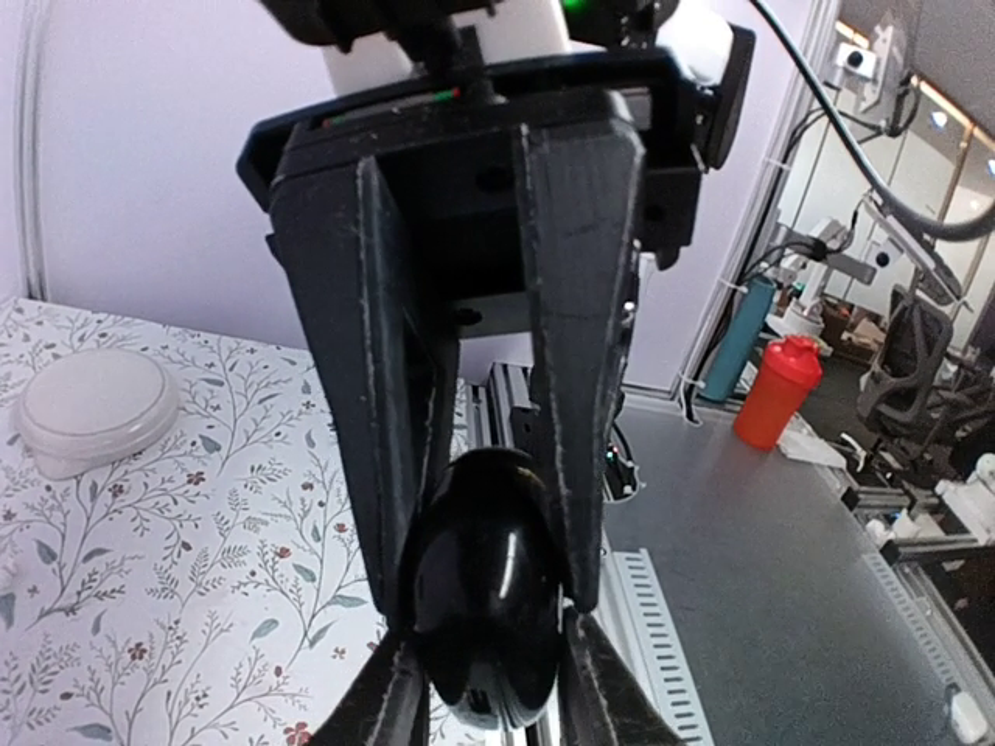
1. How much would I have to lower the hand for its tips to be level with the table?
The tips are 0.253m up.
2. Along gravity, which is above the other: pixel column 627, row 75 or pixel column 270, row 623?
It's pixel column 627, row 75.
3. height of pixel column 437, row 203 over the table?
It's 0.318m up.
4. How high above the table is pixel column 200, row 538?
Its height is 0.000m.
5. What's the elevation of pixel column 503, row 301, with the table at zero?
Its height is 0.295m.
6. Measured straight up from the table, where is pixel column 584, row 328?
It's 0.312m up.
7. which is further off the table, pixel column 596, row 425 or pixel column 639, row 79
Pixel column 639, row 79 is higher.
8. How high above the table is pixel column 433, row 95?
Its height is 0.339m.
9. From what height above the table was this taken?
The camera is at 0.340m.
